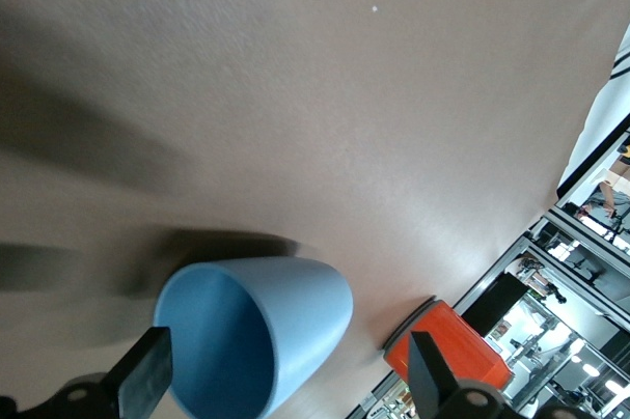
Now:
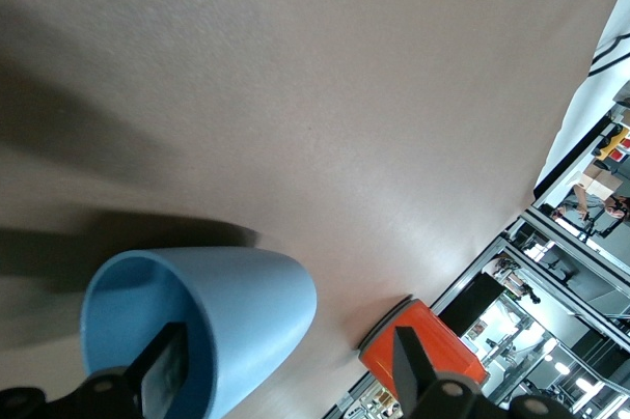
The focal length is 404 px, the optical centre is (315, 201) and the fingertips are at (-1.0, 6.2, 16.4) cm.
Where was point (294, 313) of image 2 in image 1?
[335, 315]
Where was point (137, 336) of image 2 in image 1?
[199, 338]
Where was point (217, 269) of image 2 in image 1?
[271, 277]
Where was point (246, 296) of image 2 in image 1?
[296, 301]
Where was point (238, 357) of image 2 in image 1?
[293, 354]
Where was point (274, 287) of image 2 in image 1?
[318, 293]
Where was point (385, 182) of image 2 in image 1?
[411, 190]
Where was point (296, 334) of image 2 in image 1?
[337, 334]
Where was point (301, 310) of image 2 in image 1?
[341, 312]
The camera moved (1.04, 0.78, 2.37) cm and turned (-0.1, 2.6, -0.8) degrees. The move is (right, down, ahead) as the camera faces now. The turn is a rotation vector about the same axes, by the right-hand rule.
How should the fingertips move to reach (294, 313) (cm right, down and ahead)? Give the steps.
Match in image 1: (335, 315)
Lens distortion: small
Corrected for the turn = (335, 315) rotated by (0.1, -2.6, 0.8) degrees = (315, 314)
Parallax in x = 315 - 294 = 21 px
Pixels from centre = 315 - 315 = 0 px
Depth = (focal length * move right - pixels from centre * move ahead) / parallax = (404 * 1.04 - 0 * 2.37) / 21 = (420.16 - 0) / 21 = 420.16 / 21 = 20.0 cm
Right of the camera = (x - centre x) * depth / focal length = (294 - 315) * 20.0 / 404 = -1.0 cm
Down from the camera = (y - centre y) * depth / focal length = (313 - 201) * 20.0 / 404 = 5.5 cm
From the fingertips = (right, down, depth) - fingertips = (-1.0, 5.5, 20.0) - (-1.0, 6.2, 16.4) = (0.0, -0.7, 3.6) cm
Is that point where the fingertips would close? no
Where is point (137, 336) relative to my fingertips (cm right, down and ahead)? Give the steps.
Match in image 1: (199, 338)
Lens distortion: small
Corrected for the turn = (199, 338) rotated by (0.1, -2.6, 0.8) degrees = (177, 337)
Parallax in x = 177 - 137 = 40 px
Pixels from centre = 177 - 315 = -138 px
Depth = (focal length * move right - pixels from centre * move ahead) / parallax = (404 * 1.04 - (-138) * 2.37) / 40 = (420.16 - (-327.06)) / 40 = 747.22 / 40 = 18.7 cm
Right of the camera = (x - centre x) * depth / focal length = (137 - 315) * 18.7 / 404 = -8.2 cm
Down from the camera = (y - centre y) * depth / focal length = (336 - 201) * 18.7 / 404 = 6.2 cm
From the fingertips = (right, down, depth) - fingertips = (-8.2, 6.2, 18.7) - (-1.0, 6.2, 16.4) = (-7.2, 0.0, 2.3) cm
Is that point where the fingertips would close? no
